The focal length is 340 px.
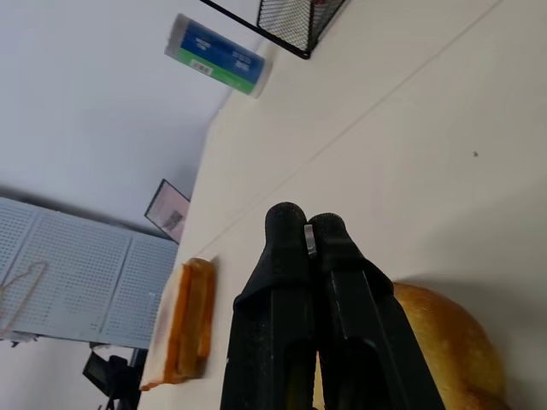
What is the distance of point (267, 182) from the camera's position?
1.188 feet

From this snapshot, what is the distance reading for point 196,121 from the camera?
0.848 m

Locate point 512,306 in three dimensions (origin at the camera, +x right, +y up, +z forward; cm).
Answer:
(8.0, -3.4, 11.1)

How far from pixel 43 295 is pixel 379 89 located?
5.145ft

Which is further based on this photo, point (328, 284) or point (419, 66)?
point (419, 66)

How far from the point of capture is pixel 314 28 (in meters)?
0.379

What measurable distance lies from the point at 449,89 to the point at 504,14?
0.125 feet

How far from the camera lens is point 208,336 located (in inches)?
14.45

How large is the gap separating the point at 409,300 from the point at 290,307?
0.080 meters

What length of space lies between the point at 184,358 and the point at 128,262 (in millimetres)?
1312

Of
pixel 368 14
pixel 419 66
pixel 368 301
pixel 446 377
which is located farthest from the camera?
pixel 368 14

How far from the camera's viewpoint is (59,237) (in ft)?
4.689

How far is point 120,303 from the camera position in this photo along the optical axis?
146.9 cm

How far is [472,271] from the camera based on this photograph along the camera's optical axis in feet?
0.418

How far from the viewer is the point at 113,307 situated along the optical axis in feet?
4.762

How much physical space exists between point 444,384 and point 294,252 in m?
0.071

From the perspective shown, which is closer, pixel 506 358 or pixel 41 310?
pixel 506 358

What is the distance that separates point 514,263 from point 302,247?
86 millimetres

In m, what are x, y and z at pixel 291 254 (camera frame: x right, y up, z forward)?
(0.005, -0.011, 0.073)

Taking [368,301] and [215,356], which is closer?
[368,301]

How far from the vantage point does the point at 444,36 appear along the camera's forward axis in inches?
7.47

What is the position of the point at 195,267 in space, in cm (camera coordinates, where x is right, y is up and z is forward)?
(-9.1, -7.6, 40.8)

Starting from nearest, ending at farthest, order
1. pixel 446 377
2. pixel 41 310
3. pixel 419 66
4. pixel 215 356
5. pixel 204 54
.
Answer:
pixel 446 377 → pixel 419 66 → pixel 215 356 → pixel 204 54 → pixel 41 310
